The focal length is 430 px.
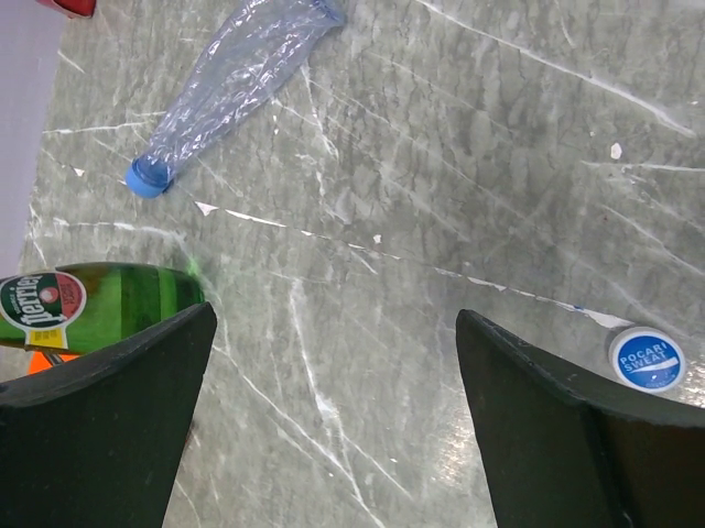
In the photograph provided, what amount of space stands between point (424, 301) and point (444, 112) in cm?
11.9

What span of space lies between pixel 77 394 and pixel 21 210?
0.56m

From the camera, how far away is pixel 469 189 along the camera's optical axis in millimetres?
259

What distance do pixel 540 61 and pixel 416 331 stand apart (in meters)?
0.17

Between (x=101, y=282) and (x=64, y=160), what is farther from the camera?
(x=64, y=160)

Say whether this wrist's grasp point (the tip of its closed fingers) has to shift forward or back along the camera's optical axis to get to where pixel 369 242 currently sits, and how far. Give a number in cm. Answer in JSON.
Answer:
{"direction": "forward", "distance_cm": 14.0}

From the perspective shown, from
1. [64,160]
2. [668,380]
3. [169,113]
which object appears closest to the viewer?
[668,380]

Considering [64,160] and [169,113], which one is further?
[64,160]

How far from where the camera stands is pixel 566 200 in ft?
0.77

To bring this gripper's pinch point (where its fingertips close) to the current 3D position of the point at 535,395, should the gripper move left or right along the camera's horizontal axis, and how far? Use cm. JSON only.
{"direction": "right", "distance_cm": 4.2}

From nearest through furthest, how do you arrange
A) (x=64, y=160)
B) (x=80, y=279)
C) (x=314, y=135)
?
(x=80, y=279) < (x=314, y=135) < (x=64, y=160)

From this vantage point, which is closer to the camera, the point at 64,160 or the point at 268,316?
the point at 268,316

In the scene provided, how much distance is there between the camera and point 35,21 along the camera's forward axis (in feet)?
1.56

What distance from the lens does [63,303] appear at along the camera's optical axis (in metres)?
0.26

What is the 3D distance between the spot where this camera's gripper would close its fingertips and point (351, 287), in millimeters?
145

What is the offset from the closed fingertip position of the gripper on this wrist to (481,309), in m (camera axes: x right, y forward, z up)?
(0.083, 0.103, -0.008)

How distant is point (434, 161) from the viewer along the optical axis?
27.0 cm

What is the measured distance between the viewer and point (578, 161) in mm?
231

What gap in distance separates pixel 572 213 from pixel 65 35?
55.3 cm

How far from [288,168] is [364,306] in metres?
0.12

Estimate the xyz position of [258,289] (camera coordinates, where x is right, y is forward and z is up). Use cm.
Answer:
(-7.1, 33.2, -1.8)

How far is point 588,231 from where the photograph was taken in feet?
0.75

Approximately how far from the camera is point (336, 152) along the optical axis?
304 millimetres

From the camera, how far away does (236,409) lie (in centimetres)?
33.8

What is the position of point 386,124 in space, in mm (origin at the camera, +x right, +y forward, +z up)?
(23, 286, 94)

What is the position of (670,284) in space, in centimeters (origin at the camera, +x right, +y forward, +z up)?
(15.7, 21.0, -0.9)

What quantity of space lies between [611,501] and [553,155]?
0.21 m
